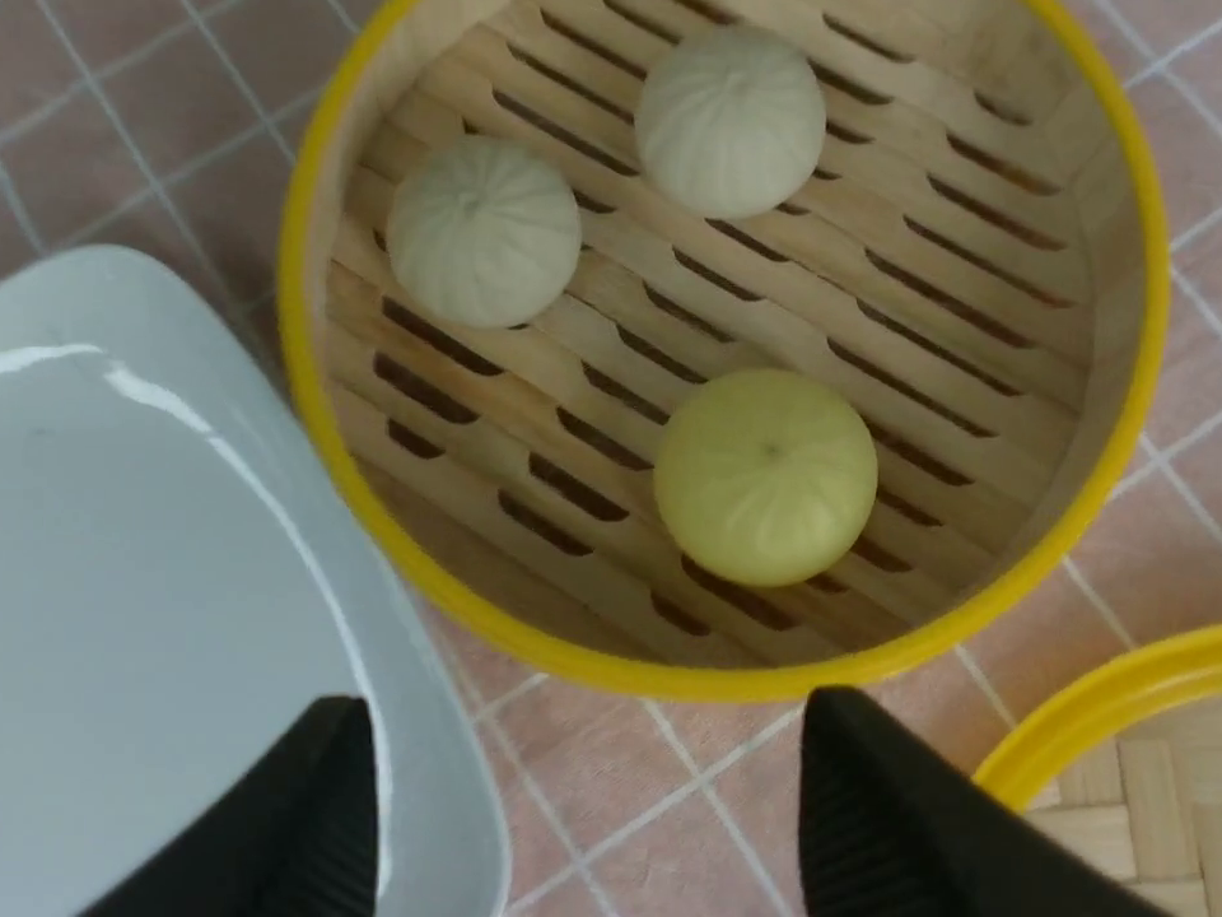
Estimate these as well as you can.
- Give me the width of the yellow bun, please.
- 2.1 inches
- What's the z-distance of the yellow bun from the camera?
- 10.5 inches
